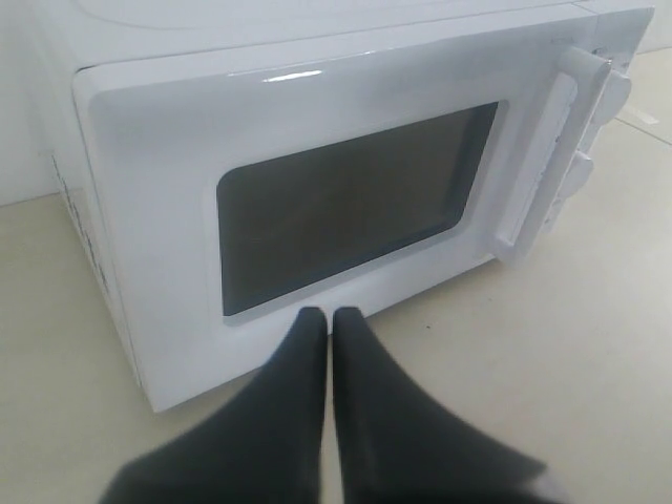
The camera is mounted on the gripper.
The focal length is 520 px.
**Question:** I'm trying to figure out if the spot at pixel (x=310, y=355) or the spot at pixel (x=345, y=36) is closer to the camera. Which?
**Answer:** spot at pixel (x=310, y=355)

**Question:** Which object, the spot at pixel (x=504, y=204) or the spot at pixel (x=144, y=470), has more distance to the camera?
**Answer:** spot at pixel (x=504, y=204)

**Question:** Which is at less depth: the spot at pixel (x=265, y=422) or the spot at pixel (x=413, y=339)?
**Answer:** spot at pixel (x=265, y=422)

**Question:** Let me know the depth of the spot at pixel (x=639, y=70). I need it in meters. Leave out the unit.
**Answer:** 1.018

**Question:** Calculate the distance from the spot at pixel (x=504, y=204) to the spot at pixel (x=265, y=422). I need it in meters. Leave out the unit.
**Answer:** 0.410

